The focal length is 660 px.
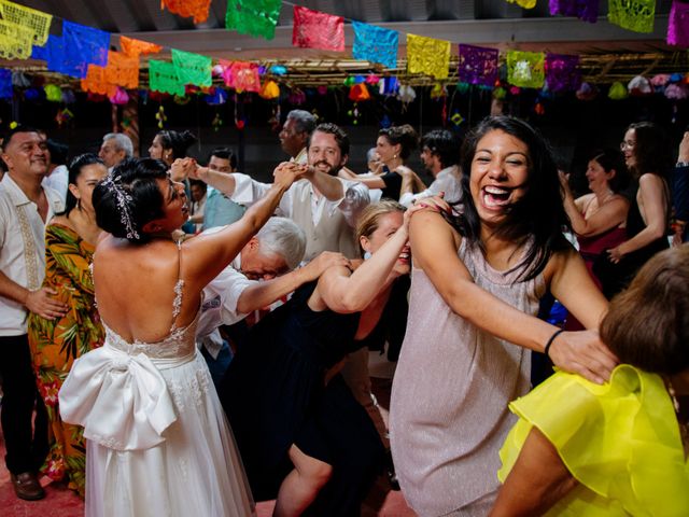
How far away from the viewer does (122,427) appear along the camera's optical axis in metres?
1.72

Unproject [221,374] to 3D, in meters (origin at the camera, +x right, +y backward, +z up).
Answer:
(-0.49, -2.65, -0.46)

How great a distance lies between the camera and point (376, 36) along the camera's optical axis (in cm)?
554

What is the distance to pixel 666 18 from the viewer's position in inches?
259

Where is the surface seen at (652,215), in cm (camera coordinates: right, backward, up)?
(162, -347, 22)

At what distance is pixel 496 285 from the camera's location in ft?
4.67

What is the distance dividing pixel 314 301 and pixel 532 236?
0.73 meters

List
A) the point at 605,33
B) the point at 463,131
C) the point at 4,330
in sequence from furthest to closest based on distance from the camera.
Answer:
the point at 463,131, the point at 605,33, the point at 4,330

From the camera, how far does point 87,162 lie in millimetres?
2723

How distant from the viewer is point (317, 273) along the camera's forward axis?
1967 mm

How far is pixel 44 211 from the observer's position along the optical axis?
3.01 m

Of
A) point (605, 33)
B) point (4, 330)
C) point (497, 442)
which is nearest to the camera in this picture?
point (497, 442)

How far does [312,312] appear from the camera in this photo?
198 cm

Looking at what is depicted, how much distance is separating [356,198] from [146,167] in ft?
5.11

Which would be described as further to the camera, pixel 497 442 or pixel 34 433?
pixel 34 433

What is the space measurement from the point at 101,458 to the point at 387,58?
452 centimetres

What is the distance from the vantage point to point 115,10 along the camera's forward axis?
7801 millimetres

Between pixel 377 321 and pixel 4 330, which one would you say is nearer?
pixel 377 321

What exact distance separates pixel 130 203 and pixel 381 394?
102 inches

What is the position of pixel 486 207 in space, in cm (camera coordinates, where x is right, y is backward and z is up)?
(31, -145, 11)

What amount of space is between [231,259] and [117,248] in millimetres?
309

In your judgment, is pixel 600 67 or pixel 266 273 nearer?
pixel 266 273

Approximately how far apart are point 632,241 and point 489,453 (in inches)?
96.1
